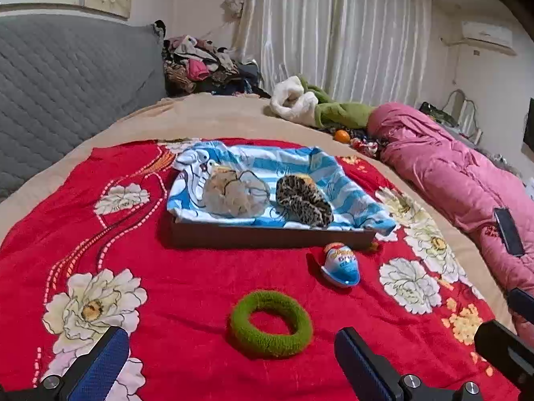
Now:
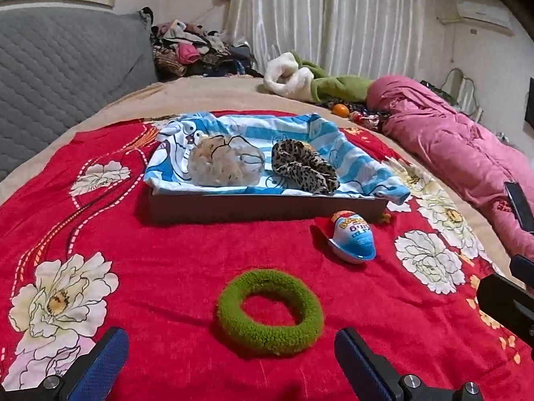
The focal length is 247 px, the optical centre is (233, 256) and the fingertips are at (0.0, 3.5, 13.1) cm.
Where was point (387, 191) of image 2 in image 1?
[375, 224]
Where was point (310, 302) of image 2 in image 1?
[302, 318]
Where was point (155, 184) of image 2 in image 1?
[178, 214]
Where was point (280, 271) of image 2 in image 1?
[280, 292]
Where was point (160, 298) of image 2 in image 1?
[182, 310]
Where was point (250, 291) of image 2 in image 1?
[256, 307]
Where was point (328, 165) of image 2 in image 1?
[324, 201]
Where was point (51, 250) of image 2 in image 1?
[82, 264]
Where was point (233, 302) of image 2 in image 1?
[243, 316]
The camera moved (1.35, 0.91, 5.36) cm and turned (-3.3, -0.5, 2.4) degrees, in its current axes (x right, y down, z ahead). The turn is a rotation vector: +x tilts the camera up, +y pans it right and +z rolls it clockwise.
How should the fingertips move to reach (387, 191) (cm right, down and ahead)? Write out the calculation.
In image 1: (375, 224)
Lens distortion: too large to triangulate
Estimated depth ≈ 26.7 cm
Right of the camera ≈ 19.8 cm
Down from the camera ≈ -8.5 cm
Offset = (right, down, depth) − fingertips = (19.8, -8.5, 26.7) − (0.0, 3.5, 13.1) = (19.8, -12.0, 13.6) cm
If I closed now, would that point be between the fingertips? no
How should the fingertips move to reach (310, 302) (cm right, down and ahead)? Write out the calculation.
In image 1: (302, 318)
Lens distortion: small
Corrected for the turn = (302, 318) rotated by (3.3, 0.5, -2.4) degrees = (306, 300)
Disparity in x = 306 − 310 = -4 px, too small to triangulate
Estimated depth ≈ 18.2 cm
Right of the camera ≈ 5.9 cm
Down from the camera ≈ 3.6 cm
Offset = (right, down, depth) − fingertips = (5.9, 3.6, 18.2) − (0.0, 3.5, 13.1) = (5.9, 0.1, 5.1) cm
If I closed now, would that point be between the fingertips? no
